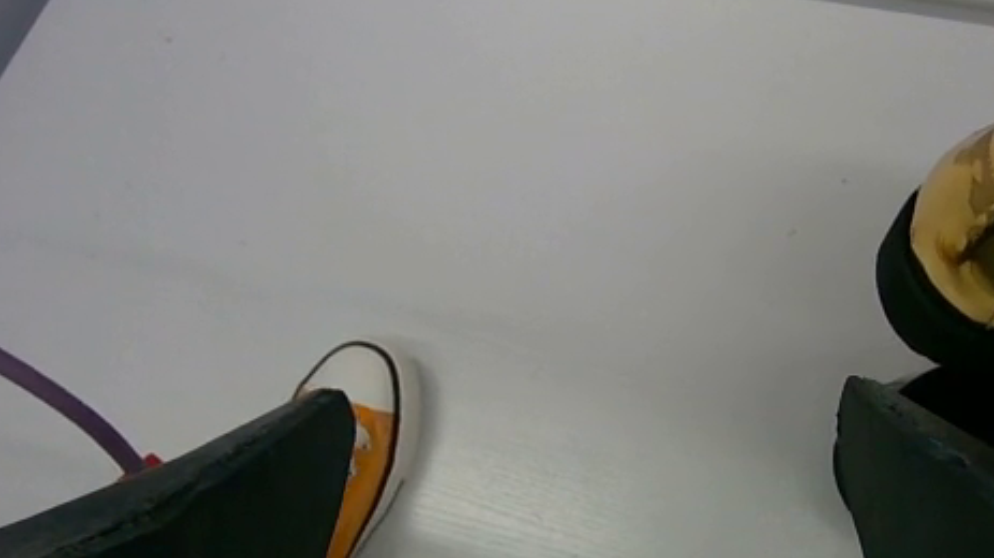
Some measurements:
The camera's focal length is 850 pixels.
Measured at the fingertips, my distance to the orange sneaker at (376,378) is 16.7 in.
